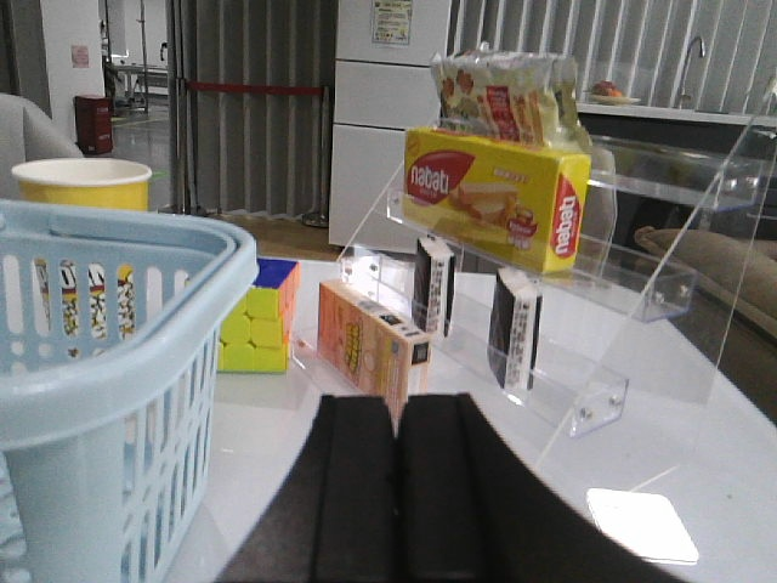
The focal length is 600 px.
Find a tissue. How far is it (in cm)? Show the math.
Position in the image: (434, 286)
Edges: (430, 332), (436, 238)
Span in the image = sqrt((436 - 430)^2 + (332 - 238)^2) = 94 px
True span: about 8.2 cm
Depth = focal length * true span / span in the image = 600 * 8.2 / 94 = 52.3 cm
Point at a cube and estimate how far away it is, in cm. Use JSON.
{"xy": [257, 318], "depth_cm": 56.3}
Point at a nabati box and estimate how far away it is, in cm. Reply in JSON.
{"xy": [492, 196], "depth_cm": 50.3}
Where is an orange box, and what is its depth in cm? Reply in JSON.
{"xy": [366, 346], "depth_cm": 53.1}
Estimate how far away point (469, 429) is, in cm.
10.1
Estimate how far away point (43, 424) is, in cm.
19.6
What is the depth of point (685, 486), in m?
0.47
